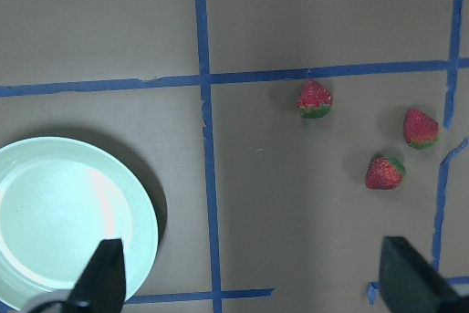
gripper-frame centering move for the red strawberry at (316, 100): Right 6.9 cm and up 3.1 cm.
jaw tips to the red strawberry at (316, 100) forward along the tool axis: 23.8 cm.
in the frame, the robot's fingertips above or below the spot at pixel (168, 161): Below.
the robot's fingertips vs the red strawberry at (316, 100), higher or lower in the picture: Lower.
